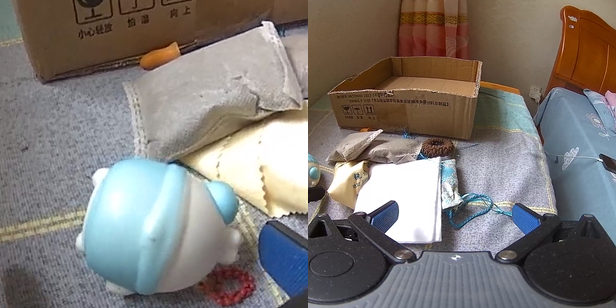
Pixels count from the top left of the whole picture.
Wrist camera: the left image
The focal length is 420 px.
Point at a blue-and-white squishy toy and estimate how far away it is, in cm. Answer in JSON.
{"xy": [161, 231], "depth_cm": 12.2}
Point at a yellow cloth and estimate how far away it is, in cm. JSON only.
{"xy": [295, 169], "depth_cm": 15.6}
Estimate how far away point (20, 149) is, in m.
0.205
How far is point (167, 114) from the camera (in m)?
0.184
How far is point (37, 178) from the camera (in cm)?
19.1
